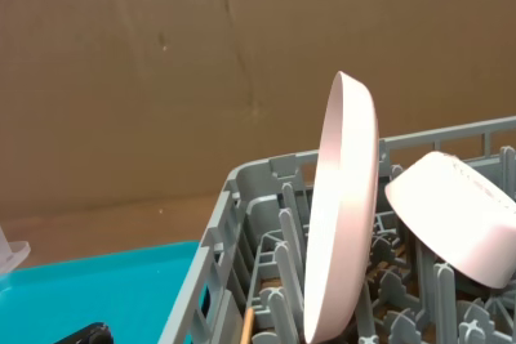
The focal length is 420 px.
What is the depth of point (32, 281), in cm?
50.2
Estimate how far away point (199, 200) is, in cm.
64.7
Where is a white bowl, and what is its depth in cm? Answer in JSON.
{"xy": [341, 220], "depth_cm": 20.3}
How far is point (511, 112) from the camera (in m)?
0.574
